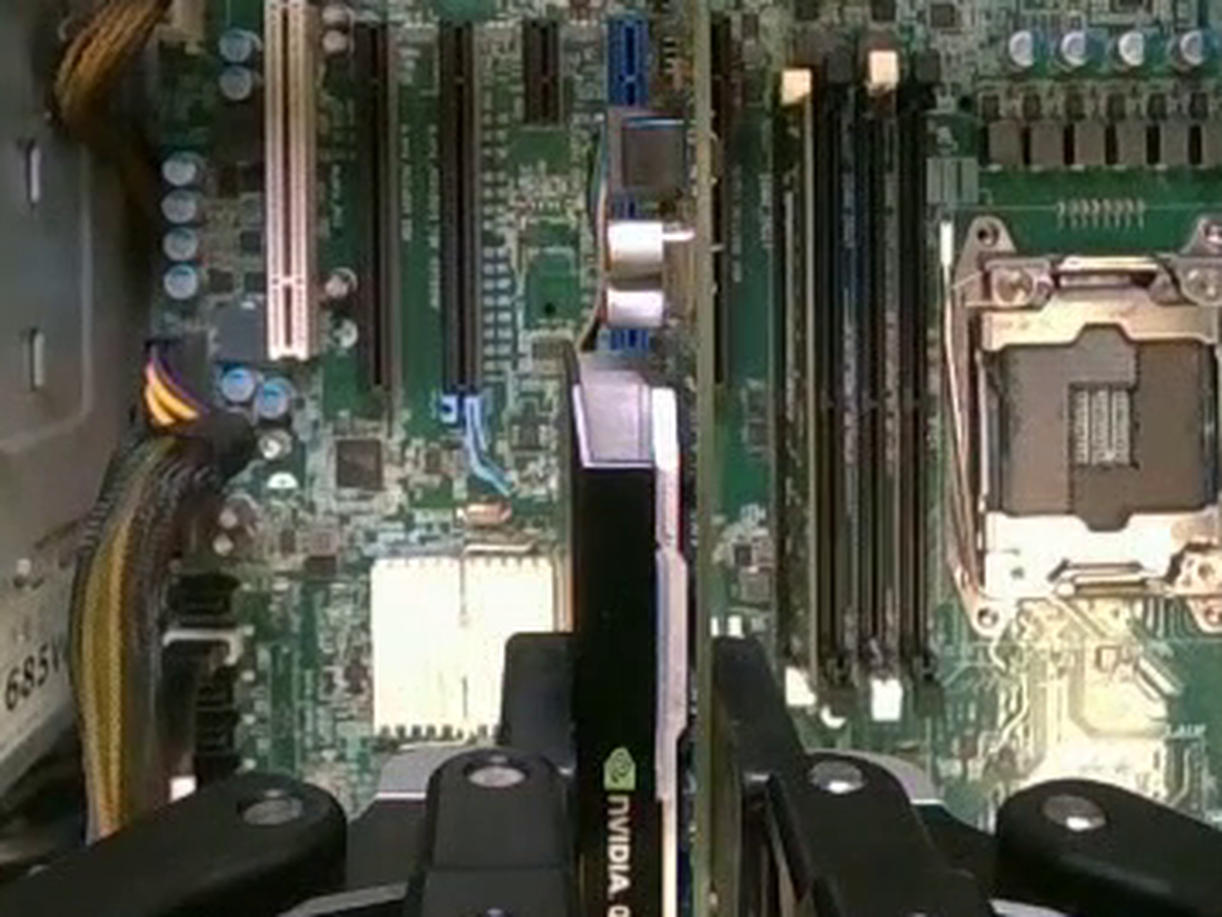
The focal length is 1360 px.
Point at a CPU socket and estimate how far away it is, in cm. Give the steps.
Pixel: (1100, 376)
Edge pixels: (1101, 259), (1101, 592)
Span in pixels = 592 - 259 = 333 px
Physical span ~ 8.1 cm
Distance from the camera = focal length * physical span / span in pixels = 1360 * 8.1 / 333 = 33.1 cm
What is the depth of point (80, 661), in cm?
25.5
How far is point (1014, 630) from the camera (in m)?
0.331
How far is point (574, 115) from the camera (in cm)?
32.9
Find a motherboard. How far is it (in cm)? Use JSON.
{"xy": [1082, 485], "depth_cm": 32.9}
